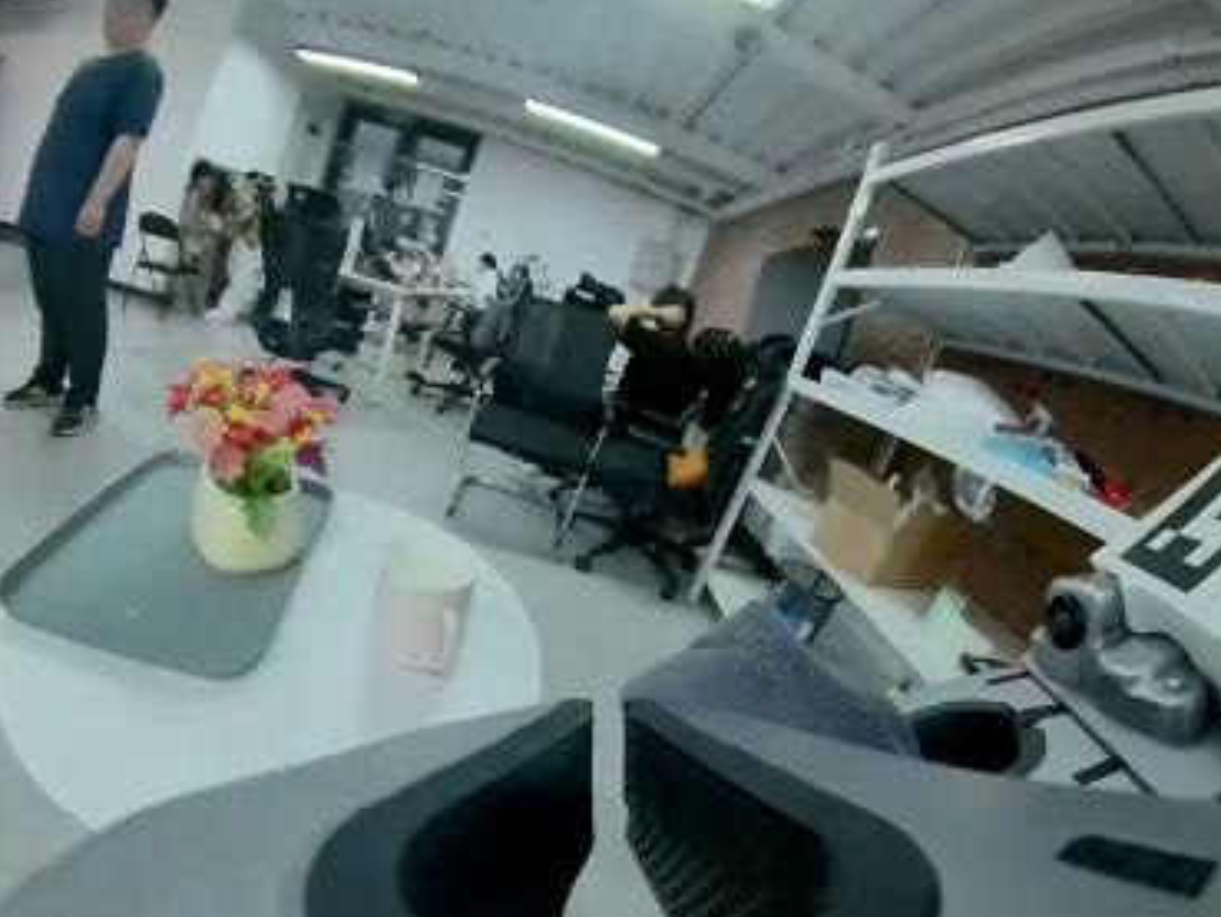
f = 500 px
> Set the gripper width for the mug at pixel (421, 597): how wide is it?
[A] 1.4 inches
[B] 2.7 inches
B
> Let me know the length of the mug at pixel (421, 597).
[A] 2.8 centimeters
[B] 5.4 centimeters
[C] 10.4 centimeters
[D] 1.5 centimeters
C
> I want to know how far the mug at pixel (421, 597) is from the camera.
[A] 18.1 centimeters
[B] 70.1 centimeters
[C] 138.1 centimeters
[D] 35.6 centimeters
D
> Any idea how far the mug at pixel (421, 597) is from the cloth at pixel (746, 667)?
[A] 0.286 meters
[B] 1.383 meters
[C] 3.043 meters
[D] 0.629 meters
A
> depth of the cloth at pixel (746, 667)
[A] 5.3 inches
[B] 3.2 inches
A
